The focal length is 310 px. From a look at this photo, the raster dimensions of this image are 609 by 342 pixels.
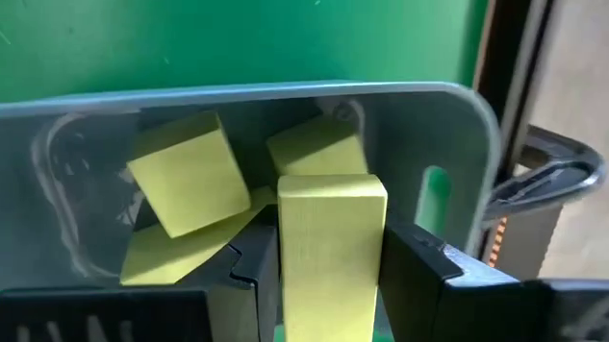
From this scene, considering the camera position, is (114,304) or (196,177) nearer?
(114,304)

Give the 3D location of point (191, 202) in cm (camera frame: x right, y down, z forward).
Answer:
(-4.1, 1.1, 11.4)

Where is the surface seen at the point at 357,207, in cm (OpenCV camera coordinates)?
(1.4, 1.0, 8.3)

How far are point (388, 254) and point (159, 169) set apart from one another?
0.08m

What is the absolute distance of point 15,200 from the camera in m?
0.12

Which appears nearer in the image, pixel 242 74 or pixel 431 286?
pixel 431 286

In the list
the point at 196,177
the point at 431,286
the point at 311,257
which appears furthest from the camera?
the point at 196,177

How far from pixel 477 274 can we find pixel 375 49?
4.51 inches

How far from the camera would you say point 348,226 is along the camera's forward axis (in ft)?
0.28

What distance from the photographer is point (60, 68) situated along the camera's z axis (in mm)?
106

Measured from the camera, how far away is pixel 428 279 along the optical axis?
65mm

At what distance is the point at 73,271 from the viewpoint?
0.13m

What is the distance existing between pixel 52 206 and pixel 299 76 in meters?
0.11

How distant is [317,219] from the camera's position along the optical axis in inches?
3.32

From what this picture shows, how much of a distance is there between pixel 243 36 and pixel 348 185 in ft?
0.26

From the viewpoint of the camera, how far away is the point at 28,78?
10.5 cm

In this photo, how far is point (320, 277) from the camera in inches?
3.59

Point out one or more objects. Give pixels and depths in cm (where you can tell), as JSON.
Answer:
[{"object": "bin", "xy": [459, 142]}, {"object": "yellow block", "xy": [332, 250], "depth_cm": 8.8}]
